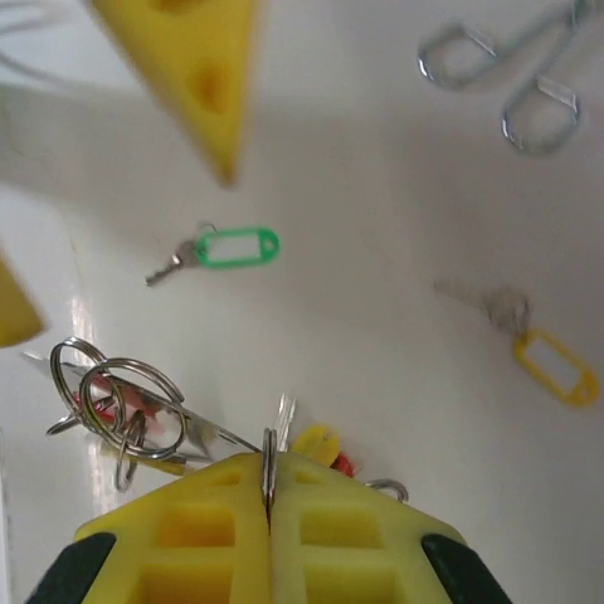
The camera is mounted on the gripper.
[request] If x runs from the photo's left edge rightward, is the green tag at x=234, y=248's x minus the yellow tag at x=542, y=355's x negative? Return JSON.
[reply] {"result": "yes"}
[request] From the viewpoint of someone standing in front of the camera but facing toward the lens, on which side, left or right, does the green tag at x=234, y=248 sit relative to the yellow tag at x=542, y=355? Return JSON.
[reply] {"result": "right"}
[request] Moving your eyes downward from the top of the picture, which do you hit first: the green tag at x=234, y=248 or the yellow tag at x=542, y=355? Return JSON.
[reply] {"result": "the green tag"}
